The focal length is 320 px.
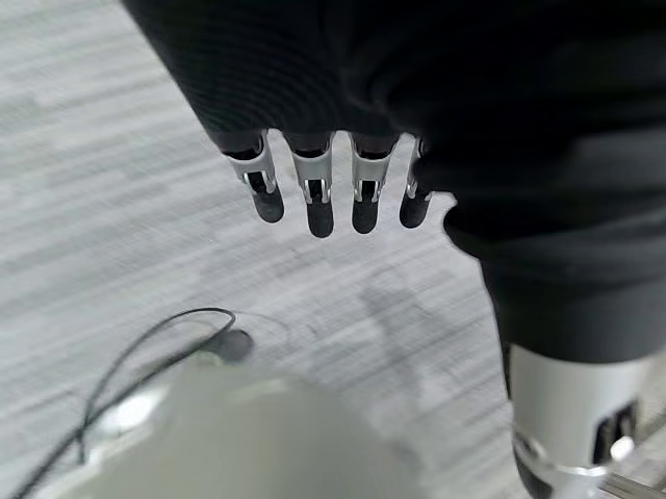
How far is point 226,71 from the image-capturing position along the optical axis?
2.70 inches

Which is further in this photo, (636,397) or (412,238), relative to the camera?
(412,238)

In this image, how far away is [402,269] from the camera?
24.67 inches

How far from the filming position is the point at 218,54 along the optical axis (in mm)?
65

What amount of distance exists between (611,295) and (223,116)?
0.10m

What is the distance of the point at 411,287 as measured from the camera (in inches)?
24.46

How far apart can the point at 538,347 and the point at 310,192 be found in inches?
4.83

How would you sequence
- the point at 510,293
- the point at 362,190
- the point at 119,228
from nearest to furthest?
the point at 510,293 < the point at 362,190 < the point at 119,228

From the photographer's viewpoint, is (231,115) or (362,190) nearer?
(231,115)

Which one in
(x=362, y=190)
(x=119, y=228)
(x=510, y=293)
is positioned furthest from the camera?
(x=119, y=228)

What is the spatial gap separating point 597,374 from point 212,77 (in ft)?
0.36

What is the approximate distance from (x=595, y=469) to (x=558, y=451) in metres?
0.01

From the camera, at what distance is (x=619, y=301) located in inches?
2.51

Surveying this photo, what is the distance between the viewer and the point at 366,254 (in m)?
0.62

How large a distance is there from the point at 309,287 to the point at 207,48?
53.3cm

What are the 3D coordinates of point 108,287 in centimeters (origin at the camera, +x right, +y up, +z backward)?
(-37.2, -3.1, -52.6)

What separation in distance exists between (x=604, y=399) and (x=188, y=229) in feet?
1.99

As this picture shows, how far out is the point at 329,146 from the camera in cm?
13.3

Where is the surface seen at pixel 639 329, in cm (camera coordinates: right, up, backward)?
(6.2, -1.3, -6.8)

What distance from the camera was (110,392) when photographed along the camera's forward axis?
0.43 meters

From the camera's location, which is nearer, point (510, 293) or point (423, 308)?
point (510, 293)

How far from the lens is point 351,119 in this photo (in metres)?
0.08

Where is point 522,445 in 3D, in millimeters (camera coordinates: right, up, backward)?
(57, -55, -102)
